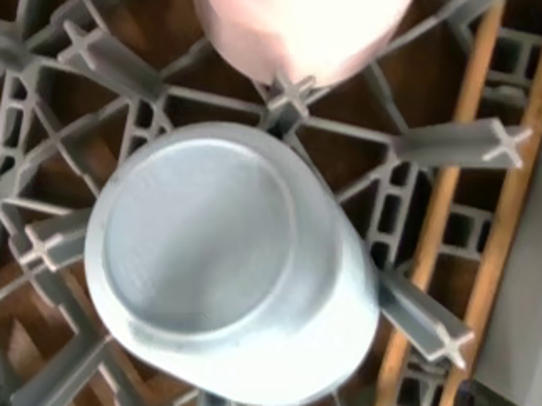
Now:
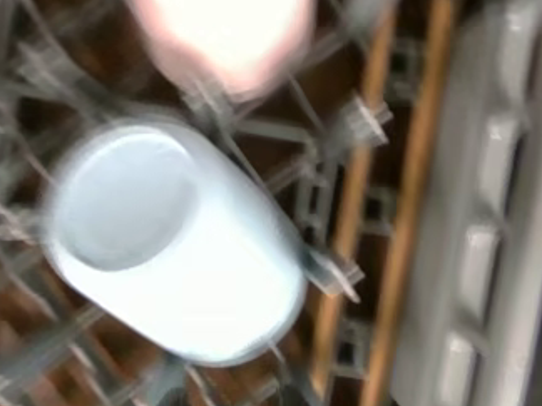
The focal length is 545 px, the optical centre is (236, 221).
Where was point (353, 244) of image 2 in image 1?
[432, 271]
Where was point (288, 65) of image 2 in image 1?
[375, 55]
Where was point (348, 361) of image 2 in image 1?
[413, 401]
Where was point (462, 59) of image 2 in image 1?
out of view
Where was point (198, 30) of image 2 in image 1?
[290, 14]
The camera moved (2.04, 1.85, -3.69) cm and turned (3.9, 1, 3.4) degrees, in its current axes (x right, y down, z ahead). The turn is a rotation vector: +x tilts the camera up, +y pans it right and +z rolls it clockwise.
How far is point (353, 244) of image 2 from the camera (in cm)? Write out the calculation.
In image 1: (432, 271)
Lens distortion: small
Without the rotation = (432, 271) rotated by (-3.9, -1, -3.4) degrees = (427, 297)
Shift in x = 427 − 353 = 74 px
Pixels from centre = 427 − 236 = 191 px
Depth = (focal length × move right − pixels from centre × move ahead) ÷ shift = (545 × 2.04 − 191 × (-3.69)) ÷ 74 = (1111.8 − (-704.79)) ÷ 74 = 1816.59 ÷ 74 = 24.5 cm
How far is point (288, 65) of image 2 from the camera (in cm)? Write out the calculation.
In image 1: (375, 55)
Lens distortion: small
Without the rotation = (375, 55) rotated by (-3.9, -1, -3.4) degrees = (354, 88)
Shift in x = 354 − 288 = 66 px
Pixels from centre = 354 − 236 = 118 px
Depth = (focal length × move right − pixels from centre × move ahead) ÷ shift = (545 × 2.04 − 118 × (-3.69)) ÷ 66 = (1111.8 − (-435.42)) ÷ 66 = 1547.22 ÷ 66 = 23.4 cm
